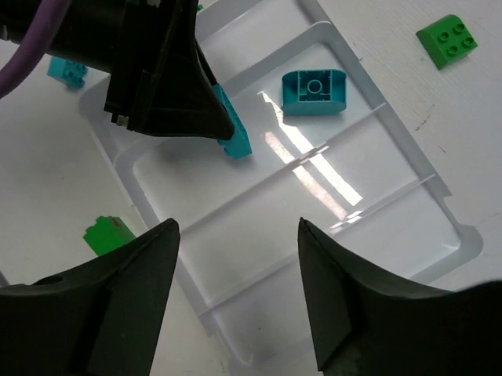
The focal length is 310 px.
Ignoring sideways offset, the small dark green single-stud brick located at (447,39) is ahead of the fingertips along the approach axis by twenty-two centimetres.
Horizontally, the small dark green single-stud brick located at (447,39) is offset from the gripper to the right.
